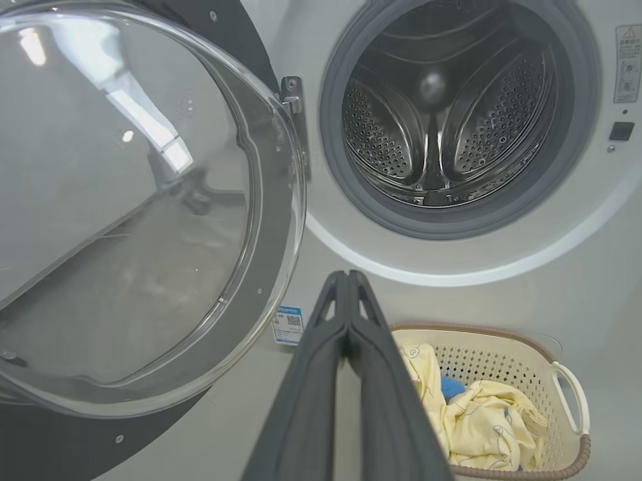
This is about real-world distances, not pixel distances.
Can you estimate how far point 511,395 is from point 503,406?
3.2cm
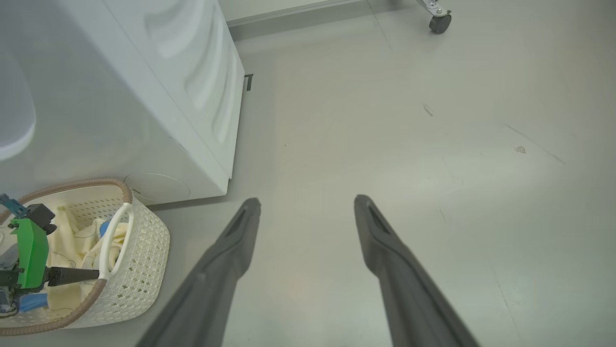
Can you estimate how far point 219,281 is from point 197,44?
47.0cm
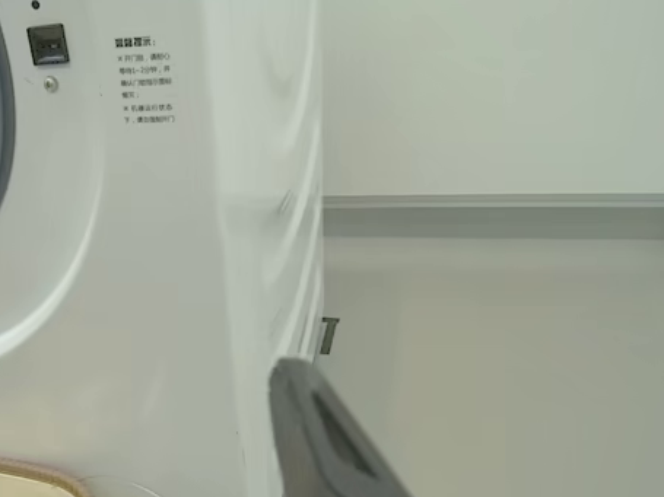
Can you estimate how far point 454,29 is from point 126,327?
69.1cm
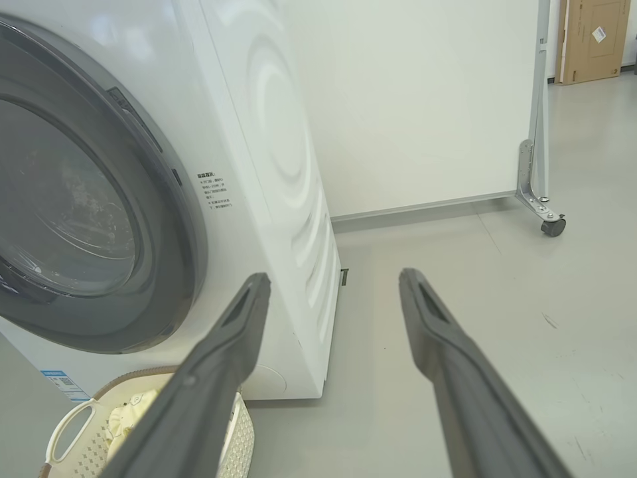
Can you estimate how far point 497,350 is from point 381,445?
28.9cm
